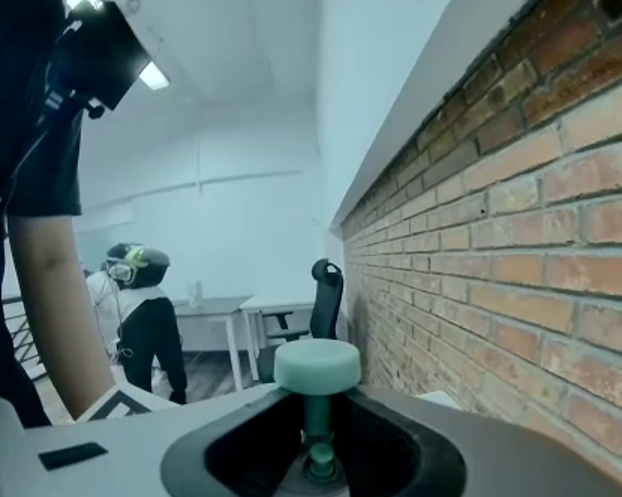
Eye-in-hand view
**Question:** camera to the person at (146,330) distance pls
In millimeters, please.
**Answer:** 1083 millimeters.

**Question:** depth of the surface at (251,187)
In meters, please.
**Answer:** 2.431 meters.

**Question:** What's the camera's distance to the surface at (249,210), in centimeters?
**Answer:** 241.7 centimeters.

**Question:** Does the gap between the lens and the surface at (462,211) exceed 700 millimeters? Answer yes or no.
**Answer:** No.

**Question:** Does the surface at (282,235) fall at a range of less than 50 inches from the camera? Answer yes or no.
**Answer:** No.

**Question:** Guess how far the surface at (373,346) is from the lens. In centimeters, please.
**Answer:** 121.8 centimeters.

